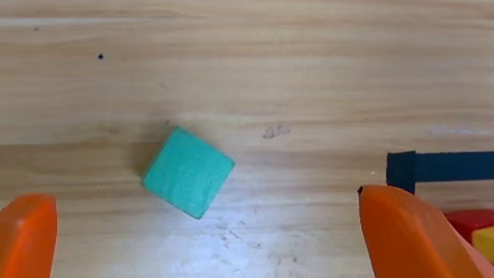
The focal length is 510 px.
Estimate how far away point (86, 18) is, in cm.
31.8
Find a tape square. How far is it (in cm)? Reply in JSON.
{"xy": [454, 166], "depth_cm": 34.6}
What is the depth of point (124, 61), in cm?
32.3
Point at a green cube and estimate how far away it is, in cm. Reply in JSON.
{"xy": [190, 172], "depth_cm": 29.3}
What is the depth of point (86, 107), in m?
0.32
